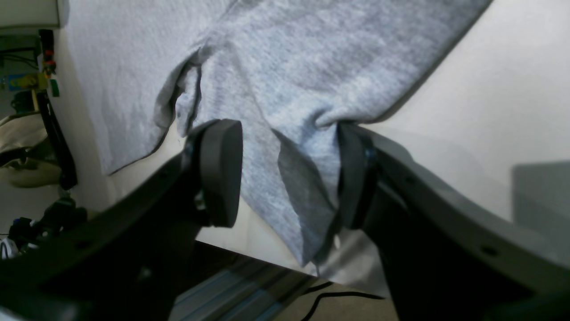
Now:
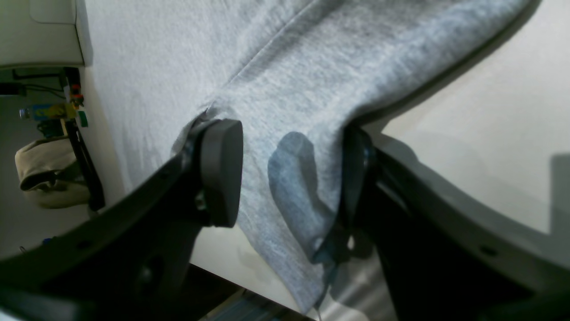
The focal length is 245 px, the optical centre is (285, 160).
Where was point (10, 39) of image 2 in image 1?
out of view
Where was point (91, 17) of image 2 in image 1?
out of view
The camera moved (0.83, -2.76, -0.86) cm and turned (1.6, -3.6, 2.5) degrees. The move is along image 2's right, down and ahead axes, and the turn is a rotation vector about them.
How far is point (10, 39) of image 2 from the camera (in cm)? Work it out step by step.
Match in image 1: out of view, so can't triangulate
Estimated depth ≈ 50.2 cm
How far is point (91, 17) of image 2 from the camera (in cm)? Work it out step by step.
Match in image 1: out of view, so can't triangulate
Estimated depth ≈ 34.2 cm
